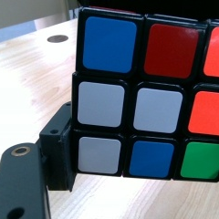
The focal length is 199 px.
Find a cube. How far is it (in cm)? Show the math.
Location: (166, 96)
Edges: (155, 178), (171, 16)
Apparent span = sqrt((171 - 155)**2 + (178 - 16)**2) = 163 px
Real span ~ 6.5 cm
Depth = focal length * real span / apparent span = 199 * 6.5 / 163 = 7.9 cm
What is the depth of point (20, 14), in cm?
146.3
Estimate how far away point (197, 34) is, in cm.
6.9
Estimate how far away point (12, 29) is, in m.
1.47
